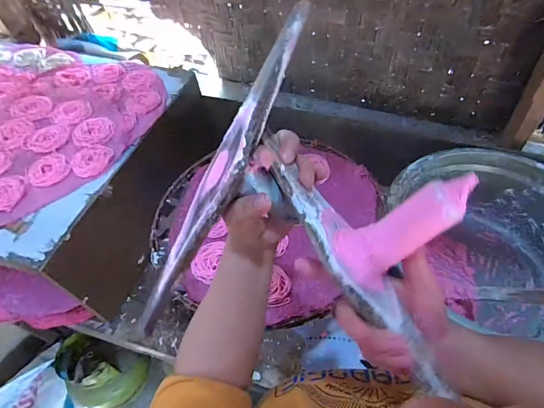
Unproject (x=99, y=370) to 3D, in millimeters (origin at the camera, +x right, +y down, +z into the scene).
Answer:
(-537, 531, 1122)

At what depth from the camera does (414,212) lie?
0.242m

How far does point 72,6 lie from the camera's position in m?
1.134

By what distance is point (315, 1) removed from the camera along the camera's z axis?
0.774m

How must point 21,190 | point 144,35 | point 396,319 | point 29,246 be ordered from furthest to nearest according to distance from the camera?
point 144,35, point 21,190, point 29,246, point 396,319

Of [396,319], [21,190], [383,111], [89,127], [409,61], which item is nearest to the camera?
[396,319]

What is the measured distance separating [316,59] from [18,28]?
3.147 ft

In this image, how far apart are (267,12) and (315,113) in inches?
10.49

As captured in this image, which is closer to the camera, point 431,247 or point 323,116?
point 431,247

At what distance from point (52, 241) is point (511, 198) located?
0.895 m

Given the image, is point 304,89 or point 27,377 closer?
point 304,89

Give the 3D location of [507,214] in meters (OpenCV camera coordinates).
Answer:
(0.548, 0.025, 0.762)

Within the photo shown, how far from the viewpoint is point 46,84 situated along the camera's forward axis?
821 mm

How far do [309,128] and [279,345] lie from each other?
584 millimetres

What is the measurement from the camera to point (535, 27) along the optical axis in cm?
64.1

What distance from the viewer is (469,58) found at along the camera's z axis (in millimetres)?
754

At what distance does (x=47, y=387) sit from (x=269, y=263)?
1.359m

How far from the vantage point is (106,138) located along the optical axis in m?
0.697

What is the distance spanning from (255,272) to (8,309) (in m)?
0.664

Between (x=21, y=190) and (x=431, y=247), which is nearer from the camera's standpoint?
(x=21, y=190)

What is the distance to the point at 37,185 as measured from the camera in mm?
640

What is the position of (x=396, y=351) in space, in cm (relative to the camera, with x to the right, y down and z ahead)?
(9.4, 11.0, 24.6)

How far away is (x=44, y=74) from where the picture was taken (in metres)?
0.856
